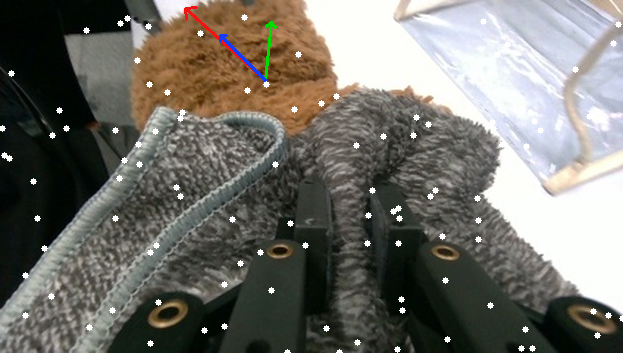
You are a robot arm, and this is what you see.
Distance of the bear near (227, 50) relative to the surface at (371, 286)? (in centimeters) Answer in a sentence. It's about 15.8 cm.
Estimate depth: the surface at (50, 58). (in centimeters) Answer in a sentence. Its depth is about 42.6 cm.
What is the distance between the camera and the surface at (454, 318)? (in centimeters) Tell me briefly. Around 5.2 cm.
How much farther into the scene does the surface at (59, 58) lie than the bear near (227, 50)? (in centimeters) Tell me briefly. 24.9 cm more distance.
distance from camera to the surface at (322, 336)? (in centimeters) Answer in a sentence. I'd say 7.5 cm.
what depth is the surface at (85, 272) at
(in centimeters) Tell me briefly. Roughly 9.1 cm from the viewpoint.
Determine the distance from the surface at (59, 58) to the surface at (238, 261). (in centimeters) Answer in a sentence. It's about 50.4 cm.
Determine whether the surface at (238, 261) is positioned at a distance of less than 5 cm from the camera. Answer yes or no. no
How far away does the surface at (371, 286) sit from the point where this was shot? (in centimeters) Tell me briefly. Close to 8.1 cm.
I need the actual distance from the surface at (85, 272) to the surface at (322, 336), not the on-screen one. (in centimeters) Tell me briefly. approx 7.0 cm
